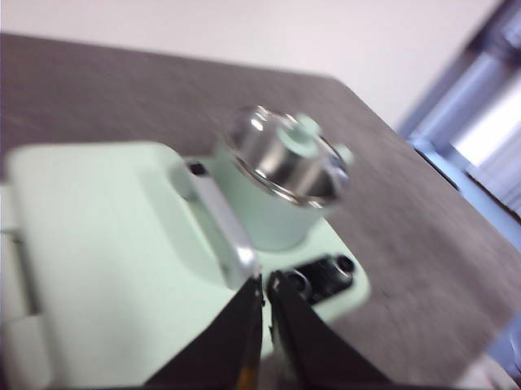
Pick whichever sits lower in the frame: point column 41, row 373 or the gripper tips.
Point column 41, row 373.
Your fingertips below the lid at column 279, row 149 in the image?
Yes.
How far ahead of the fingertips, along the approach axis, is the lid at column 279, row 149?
12.2 in.
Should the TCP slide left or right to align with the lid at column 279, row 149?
Right.
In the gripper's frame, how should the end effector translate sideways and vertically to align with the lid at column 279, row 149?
Right: 0.5 in, then down: 1.1 in.
